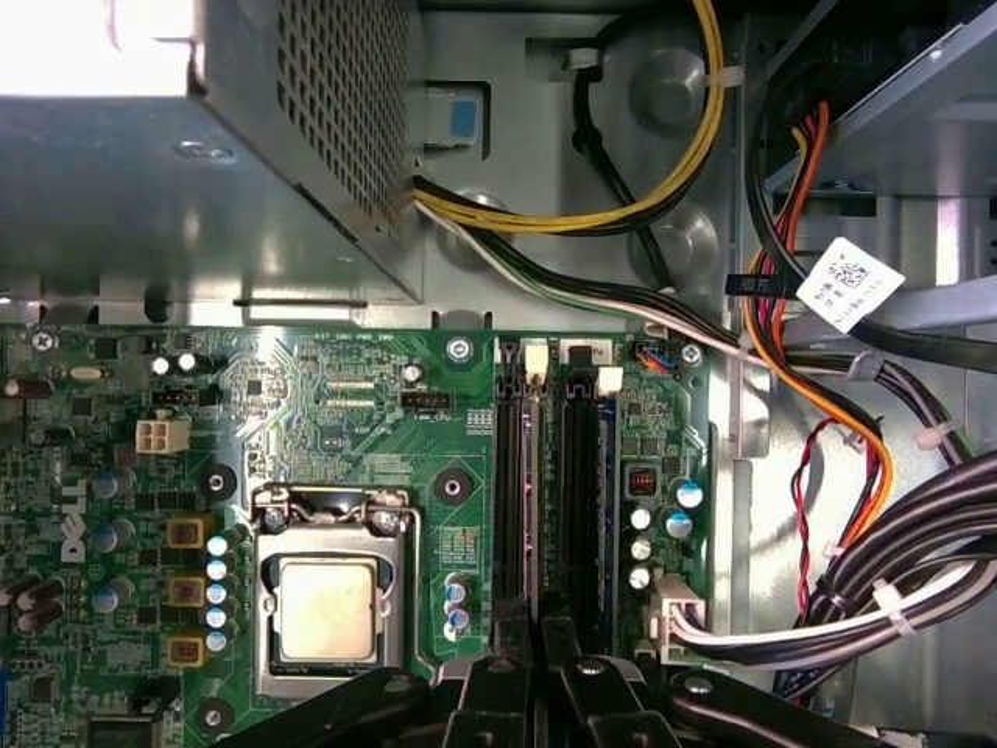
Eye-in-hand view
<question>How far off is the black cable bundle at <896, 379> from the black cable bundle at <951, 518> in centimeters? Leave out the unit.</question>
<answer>4.4</answer>
